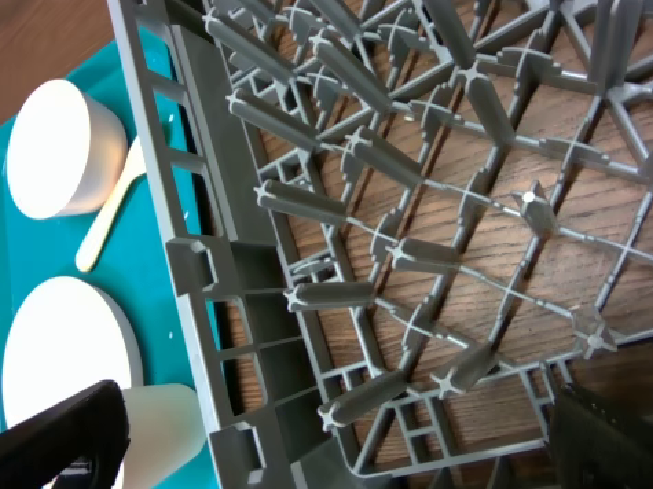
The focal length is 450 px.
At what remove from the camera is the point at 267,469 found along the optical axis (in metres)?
0.216

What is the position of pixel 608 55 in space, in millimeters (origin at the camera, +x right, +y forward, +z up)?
(114, 175, 76)

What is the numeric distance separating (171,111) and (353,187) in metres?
0.195

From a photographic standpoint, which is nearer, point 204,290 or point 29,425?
point 29,425

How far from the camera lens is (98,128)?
0.362 m

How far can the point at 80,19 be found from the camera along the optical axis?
1.511 ft

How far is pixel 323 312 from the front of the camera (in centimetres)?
29.5

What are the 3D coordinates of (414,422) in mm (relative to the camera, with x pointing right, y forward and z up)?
(50, 253, -101)

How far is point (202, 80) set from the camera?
296 millimetres

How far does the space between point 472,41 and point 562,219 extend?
110 mm

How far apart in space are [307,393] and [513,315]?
0.412ft

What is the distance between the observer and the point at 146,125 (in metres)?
0.241

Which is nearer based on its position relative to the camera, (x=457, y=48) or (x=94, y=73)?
(x=457, y=48)

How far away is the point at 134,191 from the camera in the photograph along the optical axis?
0.391 m

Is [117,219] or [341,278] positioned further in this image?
[117,219]

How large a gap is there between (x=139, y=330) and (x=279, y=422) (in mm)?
194

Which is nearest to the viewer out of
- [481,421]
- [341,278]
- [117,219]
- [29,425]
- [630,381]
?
[29,425]

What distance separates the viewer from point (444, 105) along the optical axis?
0.818ft

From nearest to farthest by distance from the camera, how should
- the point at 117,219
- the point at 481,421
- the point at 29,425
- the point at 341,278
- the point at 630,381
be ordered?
1. the point at 29,425
2. the point at 630,381
3. the point at 481,421
4. the point at 341,278
5. the point at 117,219

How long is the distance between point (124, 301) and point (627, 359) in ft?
1.202

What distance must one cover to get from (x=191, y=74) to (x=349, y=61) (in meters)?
0.125

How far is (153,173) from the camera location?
0.775 ft

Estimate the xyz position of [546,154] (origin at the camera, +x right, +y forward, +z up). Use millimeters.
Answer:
(115, 229, 47)
